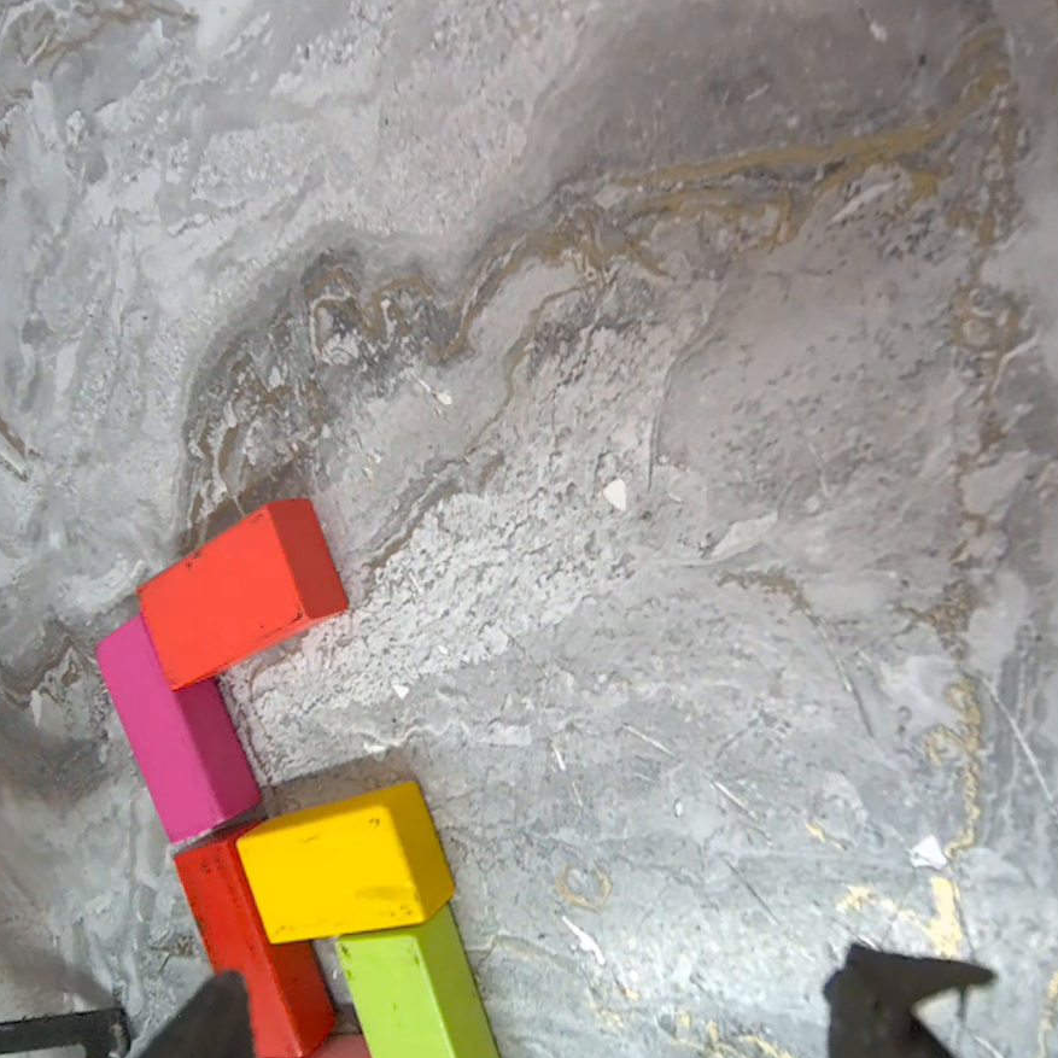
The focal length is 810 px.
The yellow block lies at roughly 208 millimeters from the camera.
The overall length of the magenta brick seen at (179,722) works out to 60 millimeters.
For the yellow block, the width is 32 millimeters.
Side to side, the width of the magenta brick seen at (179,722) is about 32 millimeters.
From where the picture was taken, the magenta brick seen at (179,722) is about 232 millimeters away.
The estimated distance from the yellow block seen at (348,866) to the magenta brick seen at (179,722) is 66 millimeters.
